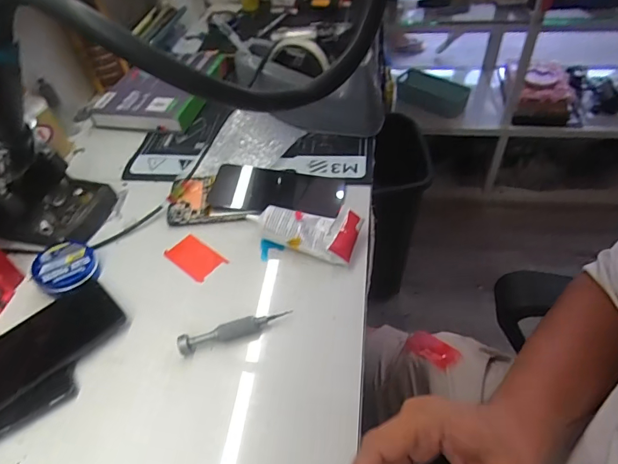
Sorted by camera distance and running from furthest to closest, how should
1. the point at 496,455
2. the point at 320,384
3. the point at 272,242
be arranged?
the point at 272,242
the point at 320,384
the point at 496,455

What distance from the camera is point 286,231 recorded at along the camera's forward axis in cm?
46.1

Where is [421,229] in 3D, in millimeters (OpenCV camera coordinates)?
(366, -8, 1403)

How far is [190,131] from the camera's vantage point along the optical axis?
63.9 centimetres

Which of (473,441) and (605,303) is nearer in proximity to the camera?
(473,441)

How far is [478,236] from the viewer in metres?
1.45

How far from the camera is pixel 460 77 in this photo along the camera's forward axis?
2.17m

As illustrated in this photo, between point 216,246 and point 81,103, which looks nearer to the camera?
point 216,246

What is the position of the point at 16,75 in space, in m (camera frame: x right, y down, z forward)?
(-0.274, -0.146, 0.400)

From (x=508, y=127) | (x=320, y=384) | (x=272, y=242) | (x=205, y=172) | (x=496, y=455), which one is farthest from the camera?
(x=508, y=127)

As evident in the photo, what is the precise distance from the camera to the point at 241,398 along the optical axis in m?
0.37

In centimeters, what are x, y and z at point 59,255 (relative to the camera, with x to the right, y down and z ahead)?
(-27.4, 2.6, 46.9)

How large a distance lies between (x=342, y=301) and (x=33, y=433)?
0.29 m

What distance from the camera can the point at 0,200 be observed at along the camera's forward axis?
46.8 cm

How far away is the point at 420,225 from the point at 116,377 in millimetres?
1155

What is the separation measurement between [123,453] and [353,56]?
0.38 meters

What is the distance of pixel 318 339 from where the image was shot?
1.306ft

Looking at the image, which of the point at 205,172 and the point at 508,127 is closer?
the point at 205,172

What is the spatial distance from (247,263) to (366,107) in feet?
1.02

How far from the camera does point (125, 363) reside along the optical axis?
409mm

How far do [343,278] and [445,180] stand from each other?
3.775 feet

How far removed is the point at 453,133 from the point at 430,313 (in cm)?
63.8

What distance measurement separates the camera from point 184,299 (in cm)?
45.1
